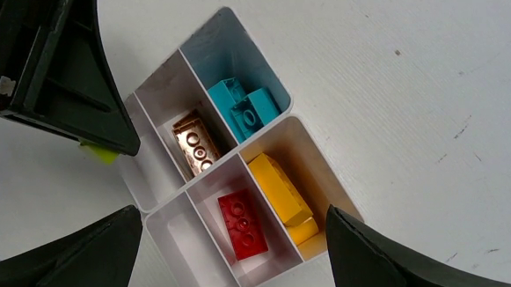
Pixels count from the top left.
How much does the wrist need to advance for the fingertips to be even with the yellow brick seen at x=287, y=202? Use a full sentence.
Along the tool axis, the yellow brick seen at x=287, y=202 sits beyond the tool tip by 8.1 cm.
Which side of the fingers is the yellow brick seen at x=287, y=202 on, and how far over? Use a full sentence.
For the fingers to line up with the yellow brick seen at x=287, y=202, the hand should shift 3.8 cm right.
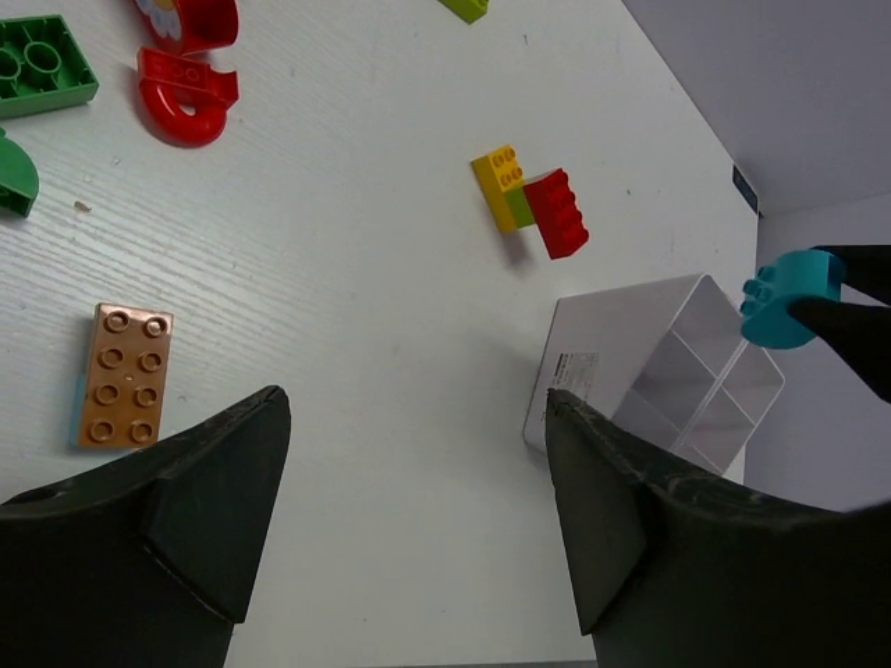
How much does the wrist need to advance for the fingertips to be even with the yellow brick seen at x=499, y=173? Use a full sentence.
Along the tool axis, the yellow brick seen at x=499, y=173 sits beyond the tool tip by 29.6 cm.
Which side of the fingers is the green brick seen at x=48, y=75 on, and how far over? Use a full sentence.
For the fingers to line up with the green brick seen at x=48, y=75, the hand should shift 16.7 cm left.
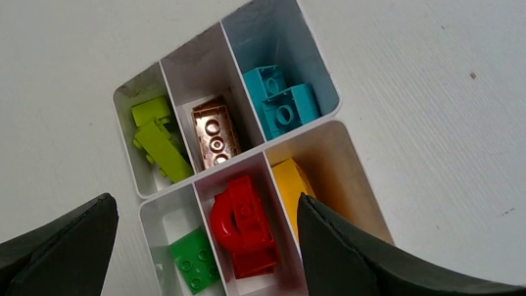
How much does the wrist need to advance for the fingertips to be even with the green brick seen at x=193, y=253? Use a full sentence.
Along the tool axis, the green brick seen at x=193, y=253 sits beyond the tool tip by 6.0 cm.
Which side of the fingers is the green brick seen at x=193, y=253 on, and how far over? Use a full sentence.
For the fingers to line up with the green brick seen at x=193, y=253, the hand should shift 1.8 cm left.
